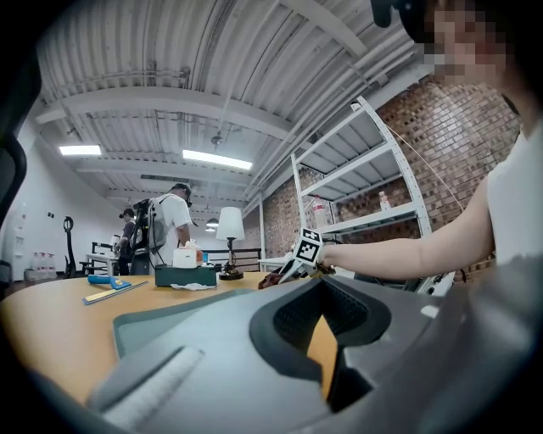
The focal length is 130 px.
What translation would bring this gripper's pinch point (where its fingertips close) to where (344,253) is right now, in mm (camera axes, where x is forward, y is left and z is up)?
(199, -180, -45)

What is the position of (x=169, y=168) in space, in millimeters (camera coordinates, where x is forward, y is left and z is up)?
(2505, 2534, 1171)

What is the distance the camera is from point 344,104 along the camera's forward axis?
140.4cm

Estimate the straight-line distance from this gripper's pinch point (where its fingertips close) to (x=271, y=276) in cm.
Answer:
32.2

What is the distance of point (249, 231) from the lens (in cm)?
425.3

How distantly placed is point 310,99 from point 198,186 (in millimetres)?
3593

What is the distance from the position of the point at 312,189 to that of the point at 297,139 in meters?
1.335

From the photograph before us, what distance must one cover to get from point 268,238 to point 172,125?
326.5 cm

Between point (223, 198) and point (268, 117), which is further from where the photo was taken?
point (223, 198)

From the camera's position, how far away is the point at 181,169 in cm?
264.4

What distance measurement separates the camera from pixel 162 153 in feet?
7.058

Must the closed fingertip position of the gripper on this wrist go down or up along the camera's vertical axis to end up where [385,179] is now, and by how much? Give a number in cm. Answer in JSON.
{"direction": "up", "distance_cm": 44.7}

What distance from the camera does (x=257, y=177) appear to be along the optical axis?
311.9 centimetres

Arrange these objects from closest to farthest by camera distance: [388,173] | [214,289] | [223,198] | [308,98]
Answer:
[214,289] < [388,173] < [308,98] < [223,198]

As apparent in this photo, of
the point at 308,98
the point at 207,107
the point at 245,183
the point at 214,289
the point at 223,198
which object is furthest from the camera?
the point at 223,198

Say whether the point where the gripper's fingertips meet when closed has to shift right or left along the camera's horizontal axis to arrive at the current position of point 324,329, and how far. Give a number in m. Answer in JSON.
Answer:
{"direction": "right", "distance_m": 0.080}

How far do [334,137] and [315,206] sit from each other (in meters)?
0.745

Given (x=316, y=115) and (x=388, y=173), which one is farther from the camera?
(x=316, y=115)

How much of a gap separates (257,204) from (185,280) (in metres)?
3.667

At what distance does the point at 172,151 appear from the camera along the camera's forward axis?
221.4cm

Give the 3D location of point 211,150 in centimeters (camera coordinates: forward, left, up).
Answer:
(245.4, 134.4, 143.7)

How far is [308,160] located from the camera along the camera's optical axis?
1.407m

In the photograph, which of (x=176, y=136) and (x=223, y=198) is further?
(x=223, y=198)

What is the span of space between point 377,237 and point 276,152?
2.117 meters

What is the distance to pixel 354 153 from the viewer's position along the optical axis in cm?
133.4

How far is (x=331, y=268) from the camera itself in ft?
1.153

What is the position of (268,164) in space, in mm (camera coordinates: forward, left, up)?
(2654, 105, 1134)
